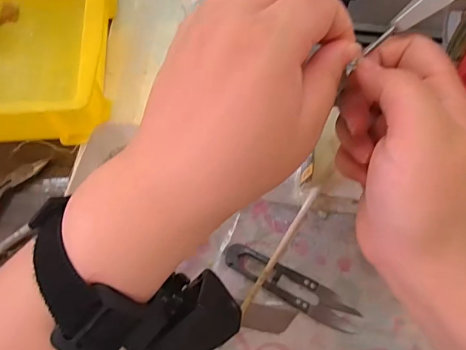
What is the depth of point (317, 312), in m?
0.295
